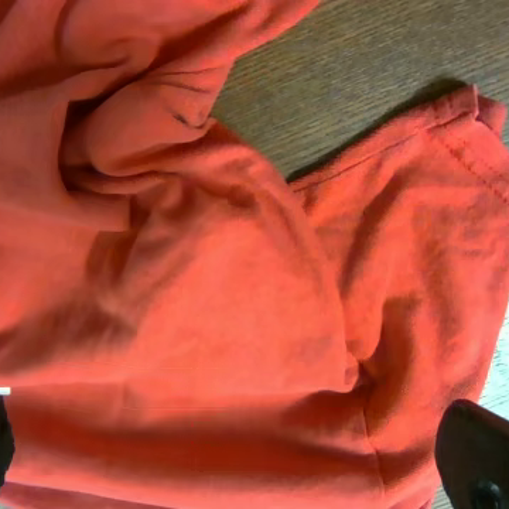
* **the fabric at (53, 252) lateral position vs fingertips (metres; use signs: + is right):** -0.07
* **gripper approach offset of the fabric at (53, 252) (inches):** 4
